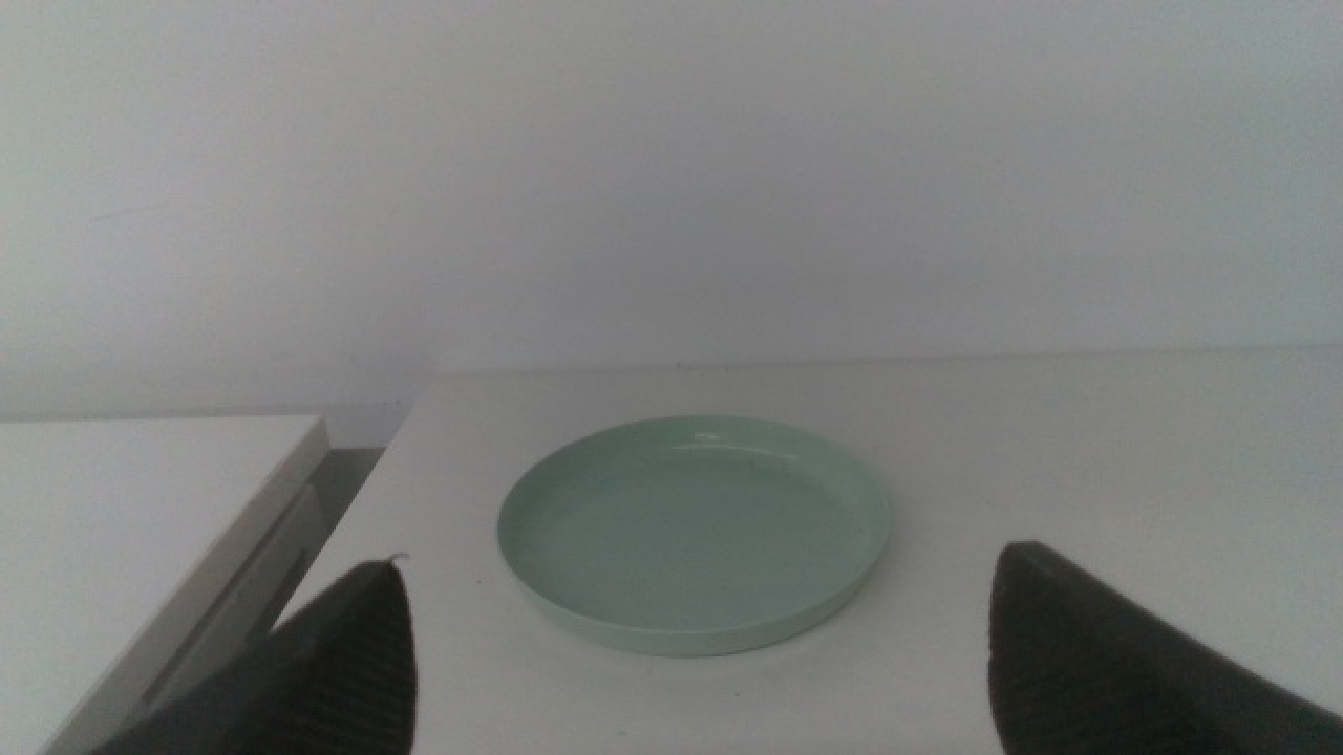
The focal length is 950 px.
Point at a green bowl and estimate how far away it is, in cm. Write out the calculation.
Pixel: (697, 525)
Edges: (498, 535), (886, 535)
Size in the image = 886 - 498 = 388 px
Physical size ≈ 17.8 cm
Depth = focal length * physical size / size in the image = 950 * 17.8 / 388 = 43.6 cm
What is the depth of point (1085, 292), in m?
0.61
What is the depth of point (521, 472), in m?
0.53
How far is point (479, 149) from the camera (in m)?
0.58
